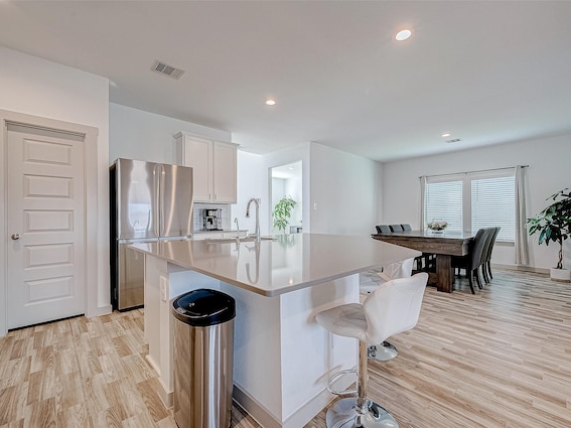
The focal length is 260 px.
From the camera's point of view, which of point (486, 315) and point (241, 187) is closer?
point (486, 315)

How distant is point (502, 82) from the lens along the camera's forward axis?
10.1 feet

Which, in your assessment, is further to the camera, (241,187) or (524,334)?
(241,187)

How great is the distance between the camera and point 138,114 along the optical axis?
12.7 feet

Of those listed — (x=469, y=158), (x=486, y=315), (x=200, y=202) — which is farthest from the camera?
(x=469, y=158)

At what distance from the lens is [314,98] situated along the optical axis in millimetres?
3533

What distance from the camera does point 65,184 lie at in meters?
2.89

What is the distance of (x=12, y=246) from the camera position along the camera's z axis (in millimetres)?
2643

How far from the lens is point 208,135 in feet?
15.3

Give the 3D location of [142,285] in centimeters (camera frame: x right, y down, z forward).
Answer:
(-176, 88, 322)

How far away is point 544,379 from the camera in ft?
6.13

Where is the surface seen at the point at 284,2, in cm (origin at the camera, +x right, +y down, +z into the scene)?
(-1, -156, 192)

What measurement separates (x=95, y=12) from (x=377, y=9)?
2.17 m

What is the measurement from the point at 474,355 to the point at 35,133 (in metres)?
4.71

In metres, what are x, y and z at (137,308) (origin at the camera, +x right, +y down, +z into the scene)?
(-1.84, 1.18, 3.25)

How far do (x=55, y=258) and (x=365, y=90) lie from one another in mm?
4092

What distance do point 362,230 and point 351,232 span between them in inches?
20.7

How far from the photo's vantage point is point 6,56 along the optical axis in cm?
251

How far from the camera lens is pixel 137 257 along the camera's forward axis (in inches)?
125

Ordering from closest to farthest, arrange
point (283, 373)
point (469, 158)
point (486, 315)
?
1. point (283, 373)
2. point (486, 315)
3. point (469, 158)

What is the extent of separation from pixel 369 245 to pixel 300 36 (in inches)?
74.9

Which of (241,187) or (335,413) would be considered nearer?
(335,413)

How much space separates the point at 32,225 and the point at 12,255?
33 centimetres
